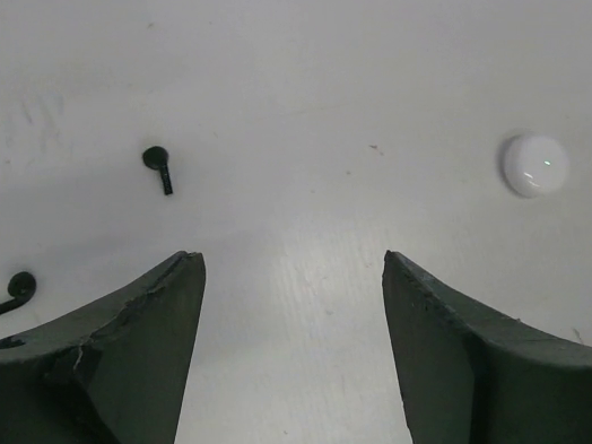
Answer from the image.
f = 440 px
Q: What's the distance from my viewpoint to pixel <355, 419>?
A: 11.9 inches
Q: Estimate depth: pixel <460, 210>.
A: 13.0 inches
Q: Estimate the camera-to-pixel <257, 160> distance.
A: 11.9 inches
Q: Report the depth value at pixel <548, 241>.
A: 13.6 inches
